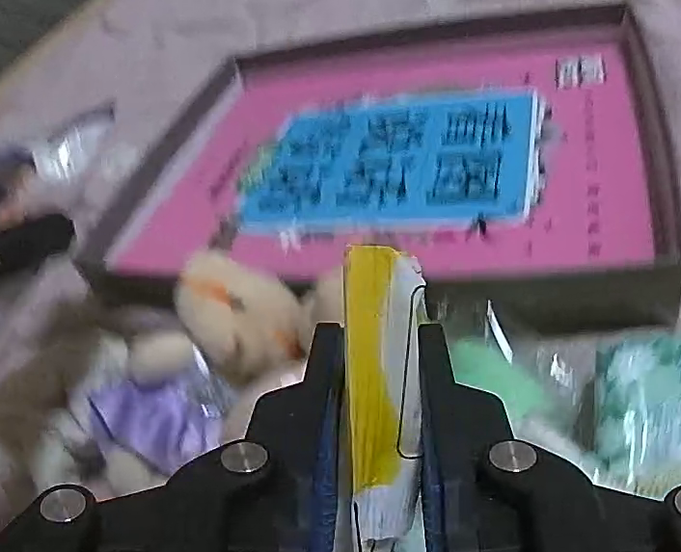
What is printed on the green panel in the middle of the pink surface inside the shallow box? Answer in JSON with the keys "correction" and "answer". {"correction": "the panel is blue, not green", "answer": "dark markings in two rows, too blurry to read"}
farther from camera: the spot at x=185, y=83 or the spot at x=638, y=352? the spot at x=185, y=83
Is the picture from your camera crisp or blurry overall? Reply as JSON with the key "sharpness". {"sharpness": "blurry"}
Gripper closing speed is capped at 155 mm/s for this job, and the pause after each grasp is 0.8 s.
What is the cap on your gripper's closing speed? 155 mm/s
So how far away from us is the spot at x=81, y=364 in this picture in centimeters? 27.7cm
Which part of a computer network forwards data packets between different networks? A router
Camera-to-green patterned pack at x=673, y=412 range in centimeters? 16.4cm
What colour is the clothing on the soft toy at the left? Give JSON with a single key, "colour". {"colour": "purple"}
